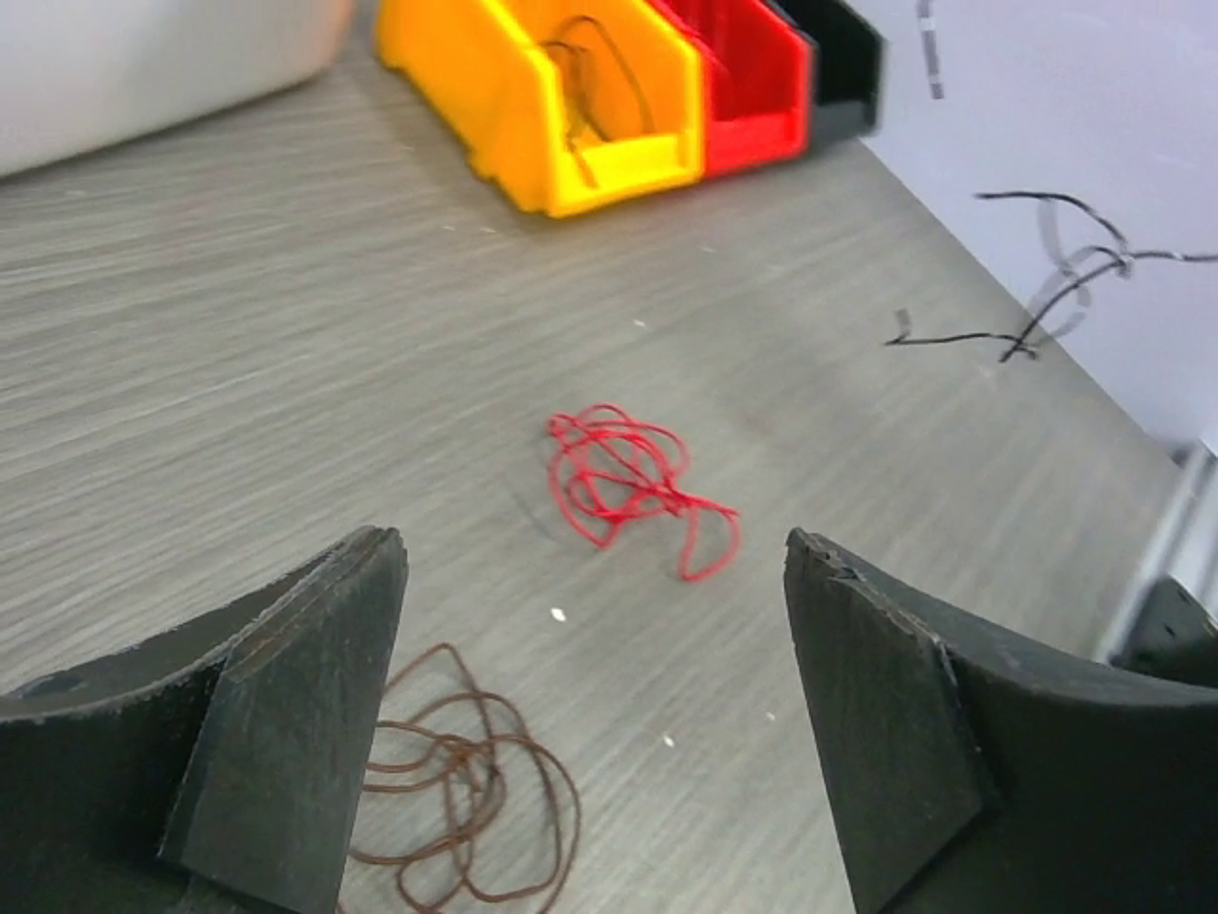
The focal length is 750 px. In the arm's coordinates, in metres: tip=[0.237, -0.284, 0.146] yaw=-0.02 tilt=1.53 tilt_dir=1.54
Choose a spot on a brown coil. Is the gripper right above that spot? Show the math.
Brown coil: at (467, 775)
Where the gripper would land: (443, 735)
Offset right in the image ≈ 0.009 m
Offset up in the image ≈ -0.012 m
Image right, in the arm's axes = (cos(yaw), sin(yaw)) = (cos(-0.02), sin(-0.02)) = (1.000, -0.020)
Image up, in the arm's axes = (-sin(yaw), cos(yaw)) = (0.020, 1.000)
Move = offset right × image right + offset up × image up = 0.009 × (1.000, -0.020) + (-0.012) × (0.020, 1.000) = (0.009, -0.012) m
Target = tip + move = (0.237, -0.284) + (0.009, -0.012) = (0.246, -0.296) m
Length of the move = √(0.009² + (-0.012)²) = 0.015 m
Lined up (within 0.02 m)? 0.015 < 0.02, so yes
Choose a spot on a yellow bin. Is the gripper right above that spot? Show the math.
Yellow bin: at (530, 119)
Where the gripper would land: (443, 735)
Offset right in the image ≈ -0.009 m (measured parallel to the ground, though from here the point appears right of the landing spot)
Offset up in the image ≈ 0.267 m
Image right, in the arm's axes = (cos(yaw), sin(yaw)) = (cos(-0.02), sin(-0.02)) = (1.000, -0.020)
Image up, in the arm's axes = (-sin(yaw), cos(yaw)) = (0.020, 1.000)
Move = offset right × image right + offset up × image up = -0.009 × (1.000, -0.020) + 0.267 × (0.020, 1.000) = (-0.004, 0.267) m
Target = tip + move = (0.237, -0.284) + (-0.004, 0.267) = (0.233, -0.017) m
Length of the move = √((-0.004)² + 0.267²) = 0.267 m
Lined up (within 0.02 m)? 0.267 ≥ 0.02, so no
